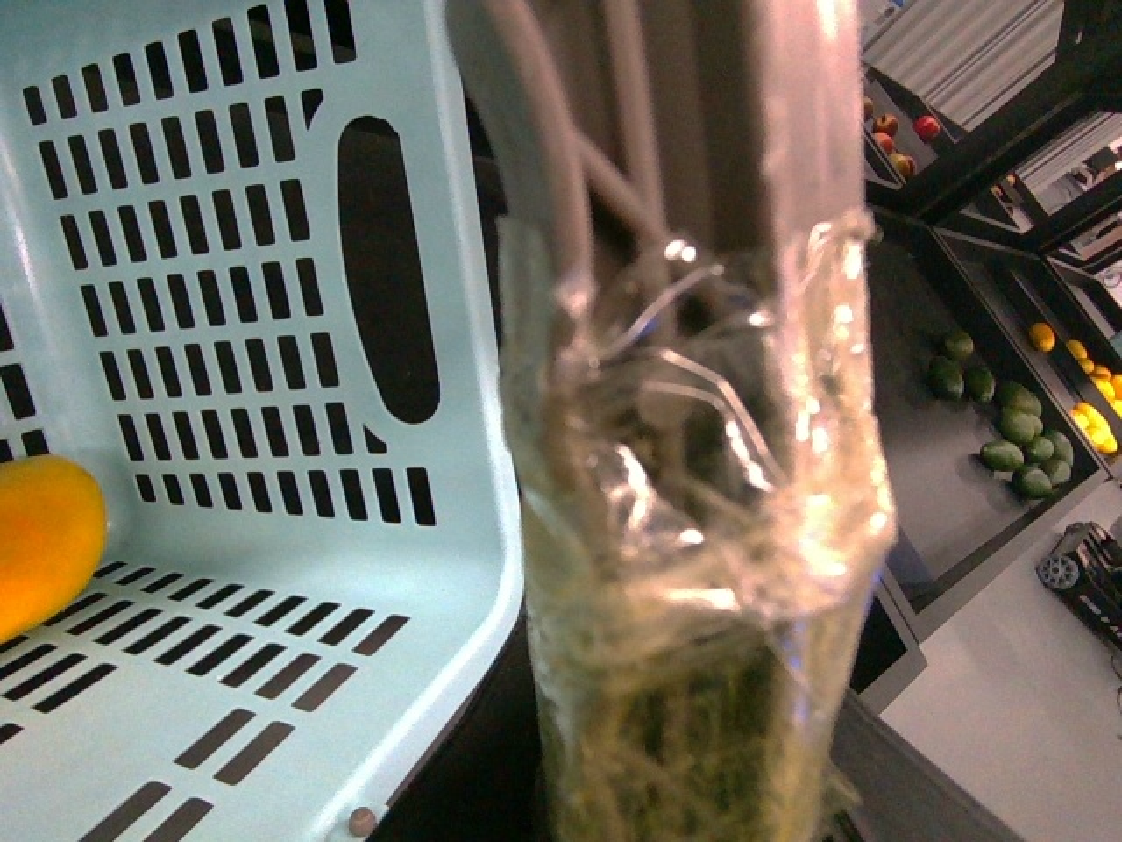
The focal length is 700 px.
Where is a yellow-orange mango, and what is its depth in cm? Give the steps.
Location: (44, 535)
Edges: (54, 455), (54, 616)
Apparent size = 616 - 455 = 161 px
Physical size ≈ 6.3 cm
Distance from the camera = focal length × physical size / apparent size = 700 × 6.3 / 161 = 27.4 cm
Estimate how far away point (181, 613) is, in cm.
26.3
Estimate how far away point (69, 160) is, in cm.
27.2
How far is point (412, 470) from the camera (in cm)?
26.4
